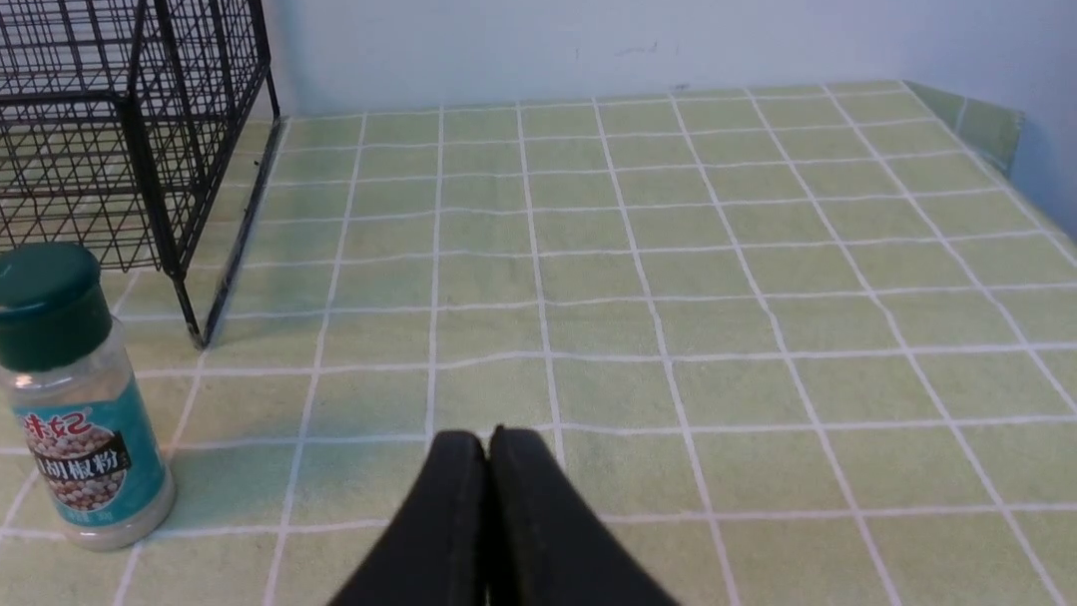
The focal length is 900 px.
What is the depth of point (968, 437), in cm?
32.8
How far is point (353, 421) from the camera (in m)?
0.347
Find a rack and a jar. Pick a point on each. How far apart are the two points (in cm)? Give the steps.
Rack: pixel (36, 43), depth: about 55.5 cm
Jar: pixel (32, 298), depth: about 25.1 cm
Difference across the image: about 20.0 cm
Depth difference = 55.5 - 25.1 = 30.4 cm
Total distance = sqrt(difference across the image^2 + depth difference^2) = sqrt(20.0^2 + 30.4^2) = 36.4 cm
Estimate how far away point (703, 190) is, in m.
0.480
